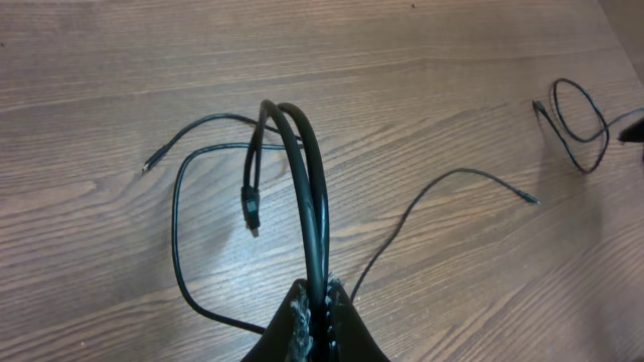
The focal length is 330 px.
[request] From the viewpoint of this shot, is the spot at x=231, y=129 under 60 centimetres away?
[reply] Yes
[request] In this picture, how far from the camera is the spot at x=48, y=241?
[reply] 29.6 centimetres
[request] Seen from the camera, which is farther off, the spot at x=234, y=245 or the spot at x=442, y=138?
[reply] The spot at x=442, y=138
